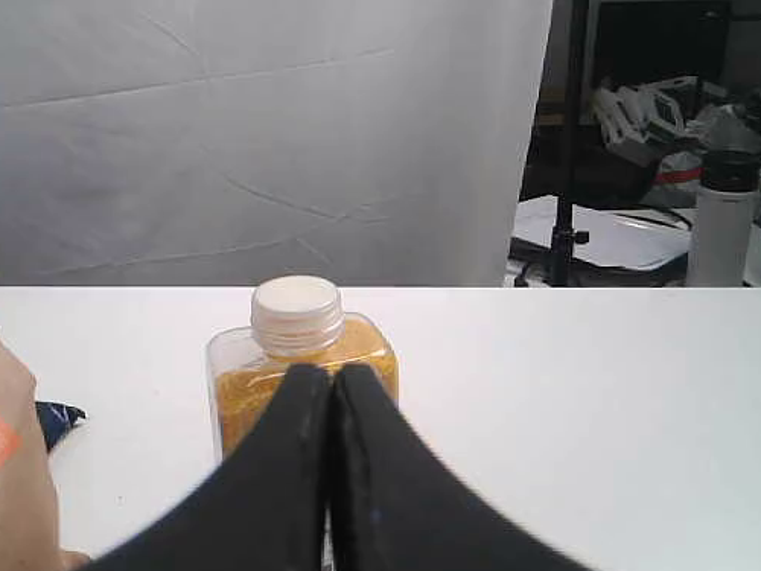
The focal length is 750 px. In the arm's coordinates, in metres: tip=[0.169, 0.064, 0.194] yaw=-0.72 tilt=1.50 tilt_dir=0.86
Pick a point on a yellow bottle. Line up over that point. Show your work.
Yellow bottle: at (299, 322)
Spot straight below the gripper: below the picture
Offset right in the picture: about -0.013 m
Offset up in the picture: about 0.186 m
Picture right, in the arm's axes = (cos(yaw), sin(yaw)) = (cos(-0.72), sin(-0.72)) = (0.752, -0.659)
Picture up, in the arm's axes = (-sin(yaw), cos(yaw)) = (0.659, 0.752)
Move = offset right * picture right + offset up * picture up = -0.013 * (0.752, -0.659) + 0.186 * (0.659, 0.752) = (0.113, 0.148) m
Target = tip + move = (0.169, 0.064) + (0.113, 0.148) = (0.282, 0.212) m
Length of the move = sqrt(0.113^2 + 0.148^2) = 0.186 m
Lined up already (within 0.02 m)? 0.186 >= 0.02, so no
